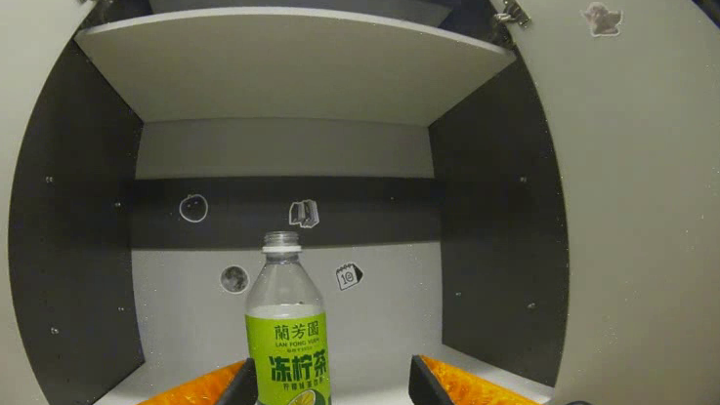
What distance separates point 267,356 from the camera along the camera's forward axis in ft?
0.58

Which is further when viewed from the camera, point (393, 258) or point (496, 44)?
point (393, 258)

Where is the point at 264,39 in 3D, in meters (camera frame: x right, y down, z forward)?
(-0.092, -0.191, 0.268)

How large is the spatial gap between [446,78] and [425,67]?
0.129 feet

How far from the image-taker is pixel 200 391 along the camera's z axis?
0.316 ft

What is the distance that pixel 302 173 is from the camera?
44.5 cm

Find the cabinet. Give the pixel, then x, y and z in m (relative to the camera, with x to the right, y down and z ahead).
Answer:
(287, 64), at (-0.079, -0.181, 0.320)

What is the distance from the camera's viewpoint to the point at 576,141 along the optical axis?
0.23m

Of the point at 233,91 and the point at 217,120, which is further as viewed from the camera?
the point at 217,120

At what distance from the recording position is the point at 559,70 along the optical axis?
23.4 centimetres

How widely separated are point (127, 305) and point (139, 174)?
215mm

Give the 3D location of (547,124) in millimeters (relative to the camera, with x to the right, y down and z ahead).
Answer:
(191, -93, 267)

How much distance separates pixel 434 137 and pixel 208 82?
36.2 centimetres

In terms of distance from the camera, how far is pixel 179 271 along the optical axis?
0.36 m

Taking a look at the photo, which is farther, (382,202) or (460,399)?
(382,202)

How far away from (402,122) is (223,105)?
28.6cm

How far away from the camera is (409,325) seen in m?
0.45

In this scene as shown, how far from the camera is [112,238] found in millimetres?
293
